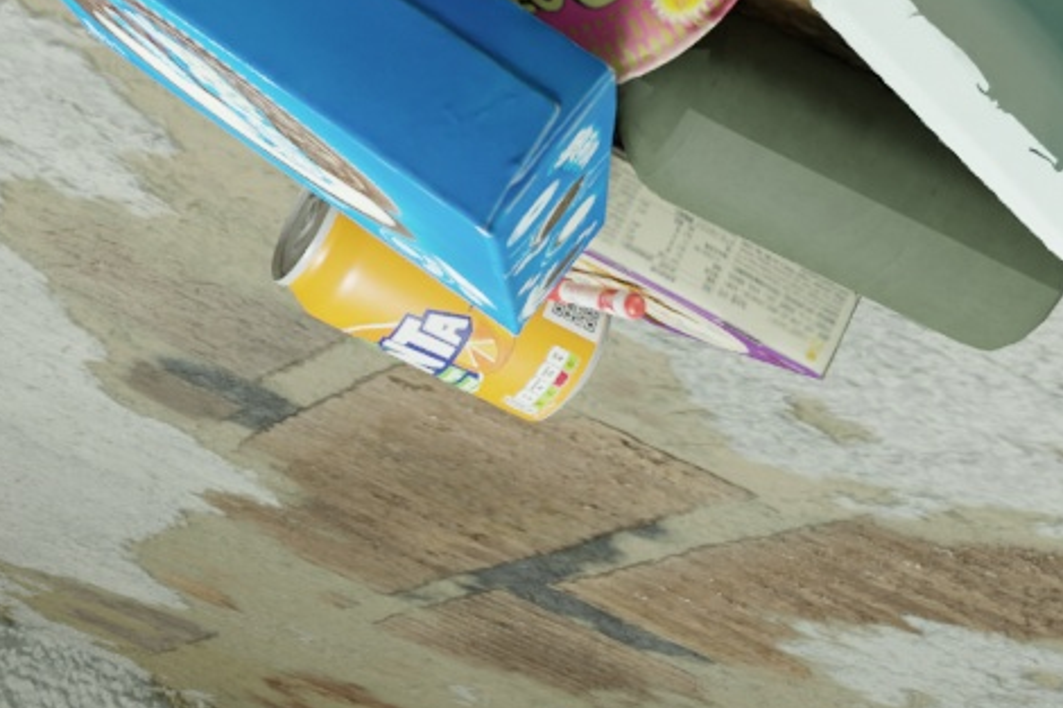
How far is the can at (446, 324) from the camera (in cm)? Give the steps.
Edges: (275, 247), (588, 374)
Actual size ≈ 15.3 cm
Size in pixels = √((588 − 275)² + (374 − 247)²) = 338 px
Focal length ≈ 2080 px
Distance = focal length × actual size ÷ size in pixels = 2080 × 15.3 ÷ 338 = 94.2 cm
